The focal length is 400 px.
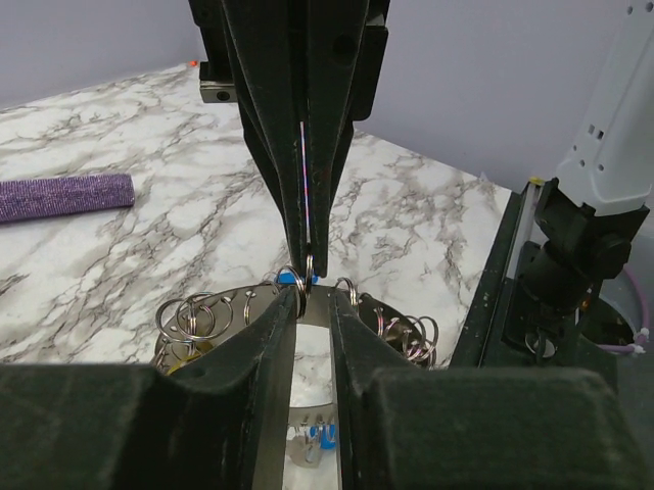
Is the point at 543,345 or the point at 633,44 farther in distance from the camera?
the point at 543,345

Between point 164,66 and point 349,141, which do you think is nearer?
point 349,141

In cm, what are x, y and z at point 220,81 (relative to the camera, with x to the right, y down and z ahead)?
(-4.9, -7.5, 17.7)

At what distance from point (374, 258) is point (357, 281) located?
1.86 inches

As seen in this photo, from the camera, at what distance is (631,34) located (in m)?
0.286

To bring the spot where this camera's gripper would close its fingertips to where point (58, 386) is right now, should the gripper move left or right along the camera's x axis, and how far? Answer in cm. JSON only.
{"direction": "left", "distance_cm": 1.6}

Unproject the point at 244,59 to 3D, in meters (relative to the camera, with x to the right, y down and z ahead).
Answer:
(-0.027, -0.059, 0.124)

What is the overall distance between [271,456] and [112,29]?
2.720ft

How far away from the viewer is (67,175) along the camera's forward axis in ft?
1.613

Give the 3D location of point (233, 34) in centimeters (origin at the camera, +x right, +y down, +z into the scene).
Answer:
(-2.9, -6.5, 12.0)

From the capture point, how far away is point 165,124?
0.632 m

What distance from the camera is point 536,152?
673 mm

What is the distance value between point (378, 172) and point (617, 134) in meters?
0.356

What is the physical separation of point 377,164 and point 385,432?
0.642 metres

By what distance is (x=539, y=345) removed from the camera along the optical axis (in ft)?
1.333

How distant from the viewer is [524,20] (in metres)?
0.584

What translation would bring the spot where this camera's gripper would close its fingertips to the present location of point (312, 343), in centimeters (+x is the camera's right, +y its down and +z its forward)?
(-1.0, 6.7, 21.9)

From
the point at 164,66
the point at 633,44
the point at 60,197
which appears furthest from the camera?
the point at 164,66

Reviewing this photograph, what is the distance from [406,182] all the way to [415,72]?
0.212 metres

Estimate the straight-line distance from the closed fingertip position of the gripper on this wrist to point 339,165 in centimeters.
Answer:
6.1

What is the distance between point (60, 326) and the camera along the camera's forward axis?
33.6cm

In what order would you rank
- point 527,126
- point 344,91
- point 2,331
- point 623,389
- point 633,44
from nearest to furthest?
point 344,91 → point 633,44 → point 2,331 → point 623,389 → point 527,126

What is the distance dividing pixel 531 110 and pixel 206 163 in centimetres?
51.7

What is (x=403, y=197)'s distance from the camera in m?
0.587

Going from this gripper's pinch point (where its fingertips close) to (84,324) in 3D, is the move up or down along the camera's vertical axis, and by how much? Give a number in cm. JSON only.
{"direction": "down", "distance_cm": 4.5}

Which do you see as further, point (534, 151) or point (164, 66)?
point (164, 66)

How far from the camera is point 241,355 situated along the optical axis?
0.086m
